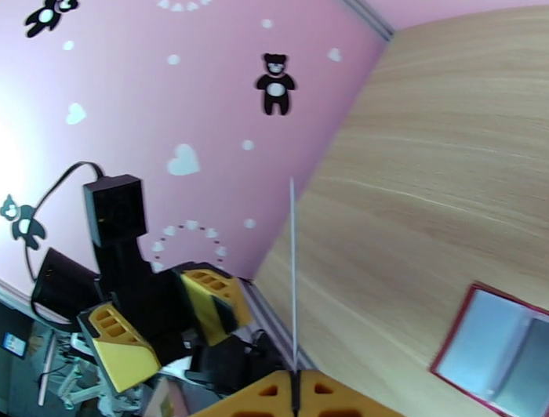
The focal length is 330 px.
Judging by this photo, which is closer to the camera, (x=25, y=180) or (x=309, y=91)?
(x=25, y=180)

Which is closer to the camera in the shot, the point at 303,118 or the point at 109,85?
the point at 109,85

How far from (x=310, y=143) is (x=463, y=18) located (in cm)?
45.9

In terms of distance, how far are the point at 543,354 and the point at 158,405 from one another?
861mm

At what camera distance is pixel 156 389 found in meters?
0.719

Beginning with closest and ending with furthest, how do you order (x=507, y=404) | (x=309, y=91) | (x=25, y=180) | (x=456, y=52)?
(x=507, y=404) < (x=456, y=52) < (x=25, y=180) < (x=309, y=91)

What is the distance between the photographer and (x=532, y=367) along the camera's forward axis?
0.189 meters

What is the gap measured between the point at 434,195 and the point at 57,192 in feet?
2.266

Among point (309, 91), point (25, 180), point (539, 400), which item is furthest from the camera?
point (309, 91)

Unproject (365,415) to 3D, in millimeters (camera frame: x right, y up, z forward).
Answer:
(20, -47, 62)

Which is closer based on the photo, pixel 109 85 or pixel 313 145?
pixel 109 85

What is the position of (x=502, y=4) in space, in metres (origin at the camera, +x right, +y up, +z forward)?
(0.411, 0.388, 0.394)

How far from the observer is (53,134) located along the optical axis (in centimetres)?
55.3

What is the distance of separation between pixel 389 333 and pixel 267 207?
0.448 metres

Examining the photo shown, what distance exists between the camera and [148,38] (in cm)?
58.2

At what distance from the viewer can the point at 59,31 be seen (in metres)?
0.503

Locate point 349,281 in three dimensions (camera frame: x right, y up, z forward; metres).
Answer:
(0.107, -0.104, 0.461)

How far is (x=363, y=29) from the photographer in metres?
0.726

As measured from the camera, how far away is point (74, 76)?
0.543 meters

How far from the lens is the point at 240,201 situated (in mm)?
730

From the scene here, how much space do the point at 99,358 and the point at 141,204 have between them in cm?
11.1

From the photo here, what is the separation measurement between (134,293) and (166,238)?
495 millimetres

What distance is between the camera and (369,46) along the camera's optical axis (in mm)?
740
